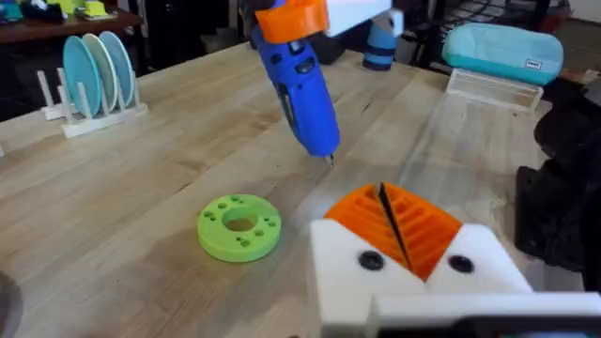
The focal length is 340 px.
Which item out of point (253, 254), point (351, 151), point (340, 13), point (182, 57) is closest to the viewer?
point (340, 13)

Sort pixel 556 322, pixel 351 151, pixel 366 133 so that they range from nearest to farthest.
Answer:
pixel 556 322
pixel 351 151
pixel 366 133

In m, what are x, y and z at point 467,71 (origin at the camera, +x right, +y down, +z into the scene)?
(0.378, -0.225, 0.765)

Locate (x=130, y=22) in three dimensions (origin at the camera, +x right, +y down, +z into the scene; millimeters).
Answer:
(-682, -614, 1397)

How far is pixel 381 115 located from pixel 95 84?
481 mm

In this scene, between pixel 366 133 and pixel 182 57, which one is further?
pixel 182 57

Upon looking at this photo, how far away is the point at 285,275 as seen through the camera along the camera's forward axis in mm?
339

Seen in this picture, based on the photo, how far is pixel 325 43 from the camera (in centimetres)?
82.7

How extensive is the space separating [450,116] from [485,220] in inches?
12.18

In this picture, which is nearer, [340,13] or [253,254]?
[340,13]

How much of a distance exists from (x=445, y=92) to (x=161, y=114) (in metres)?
0.616

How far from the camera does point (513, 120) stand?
0.700 m

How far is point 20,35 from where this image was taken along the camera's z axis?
44.68 inches

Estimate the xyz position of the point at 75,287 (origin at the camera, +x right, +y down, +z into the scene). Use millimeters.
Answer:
(-199, 103, 306)

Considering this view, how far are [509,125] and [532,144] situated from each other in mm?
70

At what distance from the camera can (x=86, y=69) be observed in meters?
0.495

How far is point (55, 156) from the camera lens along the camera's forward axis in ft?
1.490

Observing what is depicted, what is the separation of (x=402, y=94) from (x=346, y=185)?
1.266ft

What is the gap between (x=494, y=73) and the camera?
2.458 ft

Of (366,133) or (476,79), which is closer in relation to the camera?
(366,133)

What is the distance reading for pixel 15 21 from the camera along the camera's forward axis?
1213mm

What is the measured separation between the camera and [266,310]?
307 mm

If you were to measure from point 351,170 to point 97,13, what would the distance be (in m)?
1.374
